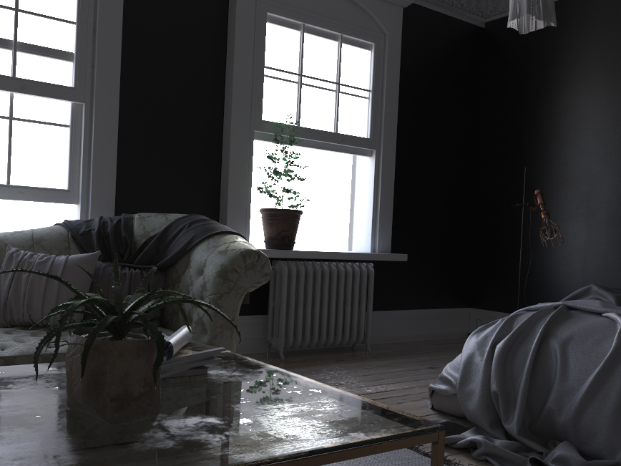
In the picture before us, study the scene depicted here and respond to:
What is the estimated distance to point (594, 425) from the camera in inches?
116

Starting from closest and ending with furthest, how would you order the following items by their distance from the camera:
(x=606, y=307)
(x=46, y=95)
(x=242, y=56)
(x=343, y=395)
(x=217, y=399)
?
(x=217, y=399)
(x=343, y=395)
(x=606, y=307)
(x=46, y=95)
(x=242, y=56)

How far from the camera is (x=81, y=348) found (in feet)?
4.68

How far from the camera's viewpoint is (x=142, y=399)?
1.44 meters

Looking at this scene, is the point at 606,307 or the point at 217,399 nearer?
the point at 217,399

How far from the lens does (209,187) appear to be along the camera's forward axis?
523 centimetres

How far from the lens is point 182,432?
1.38 metres

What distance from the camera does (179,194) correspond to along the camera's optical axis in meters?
5.07

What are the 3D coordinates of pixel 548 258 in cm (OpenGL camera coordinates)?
(239, -25, -643)

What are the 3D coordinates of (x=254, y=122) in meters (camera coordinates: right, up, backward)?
(-0.47, 0.92, -5.34)

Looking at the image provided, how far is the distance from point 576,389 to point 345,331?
2745 millimetres

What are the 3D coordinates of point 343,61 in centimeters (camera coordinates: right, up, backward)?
(30, 158, -592)

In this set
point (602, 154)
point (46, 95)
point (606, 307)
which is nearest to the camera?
point (606, 307)

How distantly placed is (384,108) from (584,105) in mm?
1926

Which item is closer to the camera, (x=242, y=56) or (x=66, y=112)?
(x=66, y=112)

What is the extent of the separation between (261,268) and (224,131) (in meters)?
2.05

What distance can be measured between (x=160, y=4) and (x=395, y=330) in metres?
3.75

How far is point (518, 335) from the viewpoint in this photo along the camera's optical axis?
3.47m

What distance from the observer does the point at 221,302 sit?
11.2ft

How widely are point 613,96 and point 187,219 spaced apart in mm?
4263

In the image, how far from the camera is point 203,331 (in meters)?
3.48

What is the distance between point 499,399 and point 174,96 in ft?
10.9

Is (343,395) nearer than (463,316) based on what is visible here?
Yes
